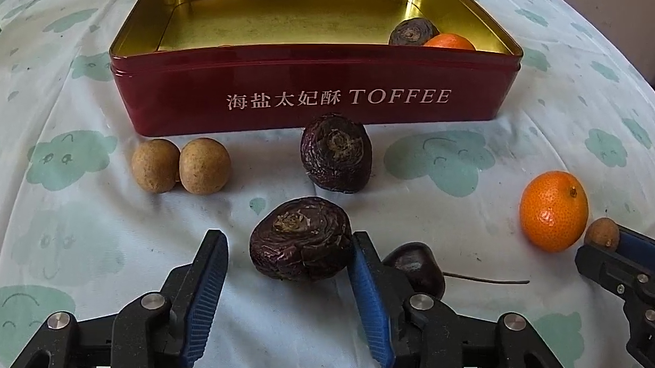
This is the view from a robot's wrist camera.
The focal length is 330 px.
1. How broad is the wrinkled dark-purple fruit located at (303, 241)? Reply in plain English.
A gripper closing on the wrinkled dark-purple fruit located at (303, 241) needs an opening of about 36 millimetres.
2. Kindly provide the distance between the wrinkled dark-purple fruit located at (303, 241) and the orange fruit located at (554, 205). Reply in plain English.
Measured point to point, the wrinkled dark-purple fruit located at (303, 241) and the orange fruit located at (554, 205) are 119 millimetres apart.
